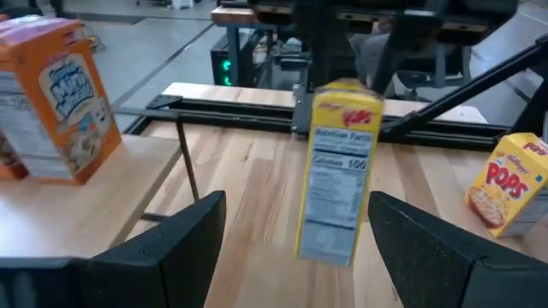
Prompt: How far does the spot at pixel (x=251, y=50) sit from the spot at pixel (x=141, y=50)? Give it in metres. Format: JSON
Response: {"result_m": 2.127}

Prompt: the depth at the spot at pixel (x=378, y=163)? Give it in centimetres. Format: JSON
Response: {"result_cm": 49.9}

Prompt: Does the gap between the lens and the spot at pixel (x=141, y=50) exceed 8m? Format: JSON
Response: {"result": false}

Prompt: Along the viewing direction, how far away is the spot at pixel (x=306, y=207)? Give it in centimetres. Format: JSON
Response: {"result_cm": 19.2}

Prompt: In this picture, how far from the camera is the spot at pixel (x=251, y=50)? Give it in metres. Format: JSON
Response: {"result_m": 2.006}

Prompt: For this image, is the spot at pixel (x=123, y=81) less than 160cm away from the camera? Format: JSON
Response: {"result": false}

